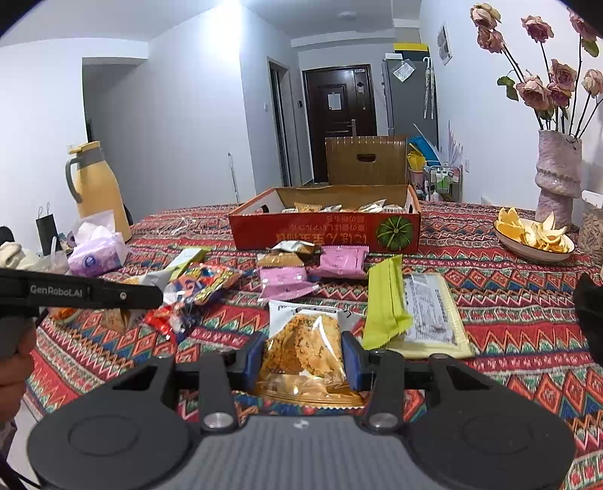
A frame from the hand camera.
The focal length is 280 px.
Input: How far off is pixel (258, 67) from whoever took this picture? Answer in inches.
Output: I'd say 103.2 in.
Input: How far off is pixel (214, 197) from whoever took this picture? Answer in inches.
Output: I'd say 120.5 in.
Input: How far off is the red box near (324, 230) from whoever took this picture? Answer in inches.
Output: I'd say 17.2 in.
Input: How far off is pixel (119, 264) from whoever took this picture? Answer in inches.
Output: I'd say 19.6 in.
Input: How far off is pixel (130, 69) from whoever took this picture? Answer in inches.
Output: I'd say 96.9 in.
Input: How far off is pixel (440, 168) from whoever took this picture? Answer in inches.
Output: I'd say 69.6 in.
